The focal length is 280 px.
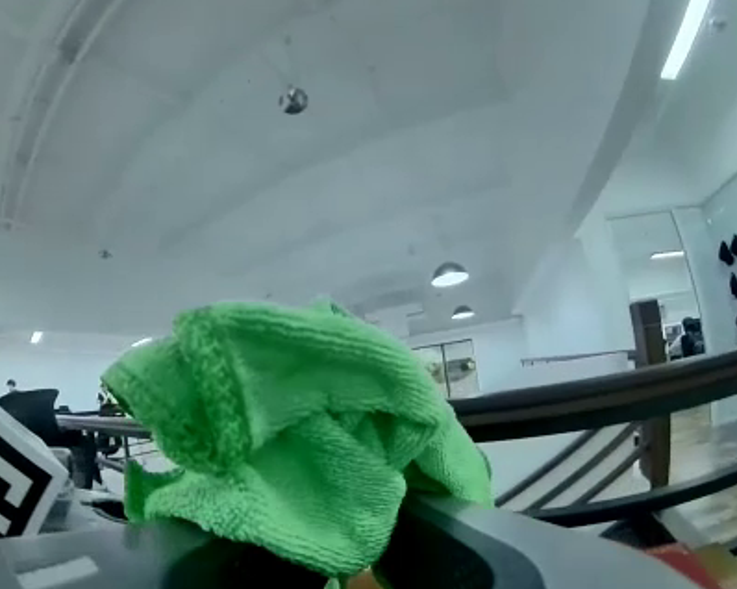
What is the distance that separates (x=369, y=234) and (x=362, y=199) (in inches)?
28.70

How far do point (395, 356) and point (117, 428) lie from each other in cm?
138.1

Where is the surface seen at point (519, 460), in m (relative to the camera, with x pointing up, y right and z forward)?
(-1.033, 0.991, 1.452)

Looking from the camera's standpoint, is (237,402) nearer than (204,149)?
Yes

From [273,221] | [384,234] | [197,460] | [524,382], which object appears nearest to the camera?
[197,460]

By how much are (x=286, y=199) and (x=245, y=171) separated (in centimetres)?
63.7

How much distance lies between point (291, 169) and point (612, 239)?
137.44 inches

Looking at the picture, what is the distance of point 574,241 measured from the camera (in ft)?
8.359

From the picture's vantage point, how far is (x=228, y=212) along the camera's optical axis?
3441mm

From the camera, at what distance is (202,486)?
0.059 m

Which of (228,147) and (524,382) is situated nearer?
(524,382)

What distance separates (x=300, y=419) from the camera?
71 mm

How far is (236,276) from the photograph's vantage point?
15.706ft

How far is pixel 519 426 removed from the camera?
14.63 inches

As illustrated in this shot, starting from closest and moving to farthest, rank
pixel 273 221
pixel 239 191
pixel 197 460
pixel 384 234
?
pixel 197 460
pixel 239 191
pixel 273 221
pixel 384 234

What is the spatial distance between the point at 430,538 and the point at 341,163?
3472mm

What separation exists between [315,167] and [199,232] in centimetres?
189.8

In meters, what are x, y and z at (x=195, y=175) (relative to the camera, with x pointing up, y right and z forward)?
(1.409, -1.916, 2.825)

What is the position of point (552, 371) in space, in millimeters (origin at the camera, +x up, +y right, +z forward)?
(-457, 1202, 1561)

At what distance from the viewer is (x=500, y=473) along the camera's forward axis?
1.466 meters

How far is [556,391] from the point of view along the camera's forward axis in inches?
14.45

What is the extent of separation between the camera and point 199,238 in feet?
12.149
